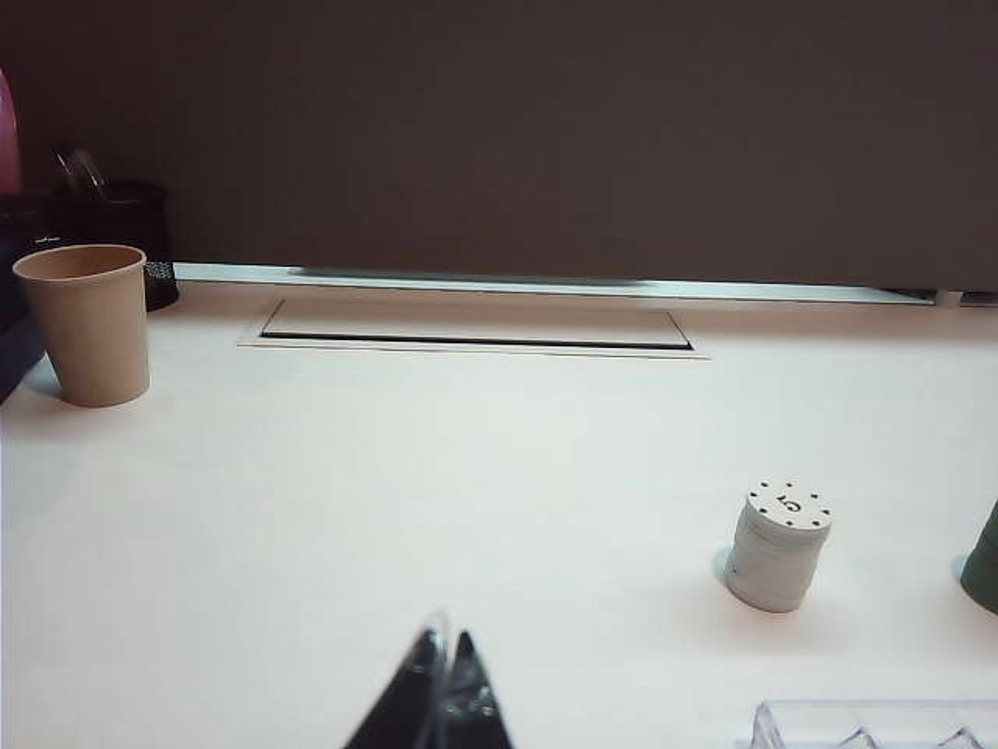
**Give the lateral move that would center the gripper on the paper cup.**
About 26.1 centimetres to the left, I think.

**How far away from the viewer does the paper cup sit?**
45.0 centimetres from the camera.

